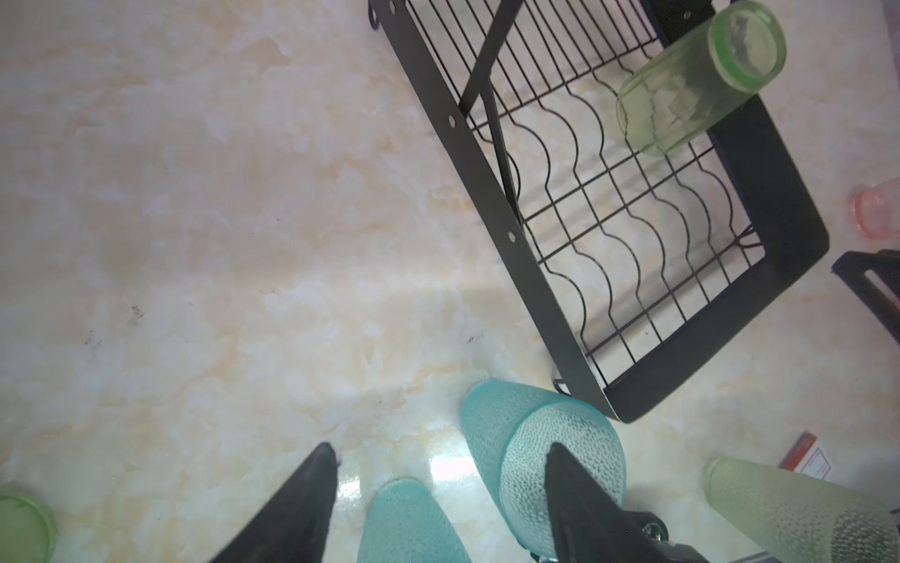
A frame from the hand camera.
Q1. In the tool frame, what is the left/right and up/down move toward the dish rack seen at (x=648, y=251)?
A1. The gripper should go 0.220 meters right and 0.035 meters down.

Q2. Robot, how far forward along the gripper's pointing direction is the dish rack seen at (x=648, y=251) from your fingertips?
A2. 0.246 meters ahead.

